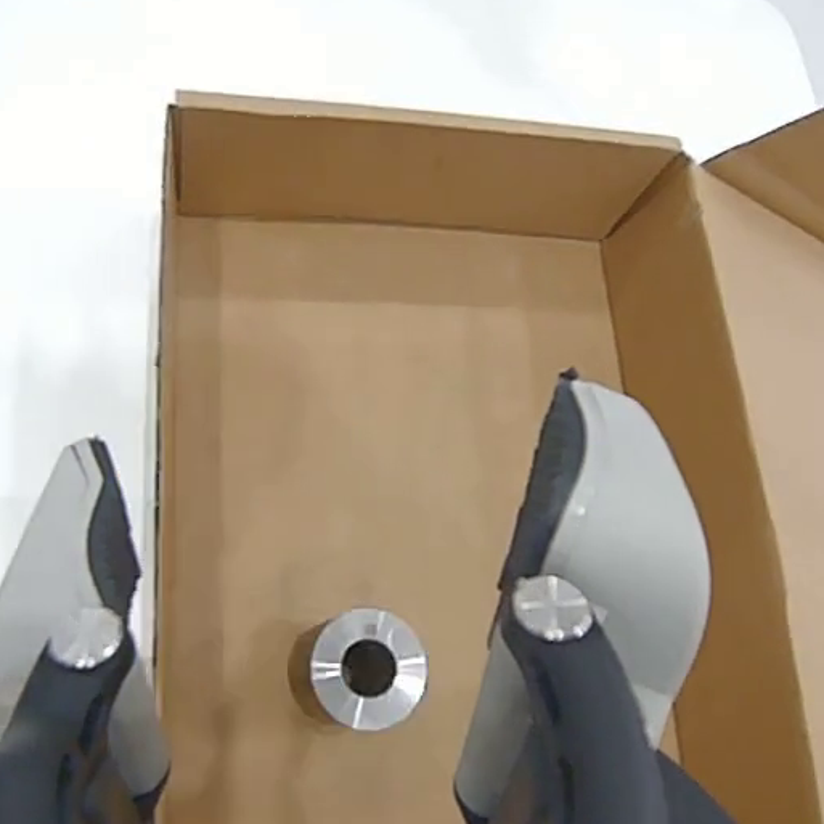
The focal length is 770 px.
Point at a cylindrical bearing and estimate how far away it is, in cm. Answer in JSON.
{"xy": [358, 673], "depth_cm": 25.2}
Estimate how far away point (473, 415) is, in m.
0.327
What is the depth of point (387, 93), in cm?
37.4
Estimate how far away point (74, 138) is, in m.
0.337
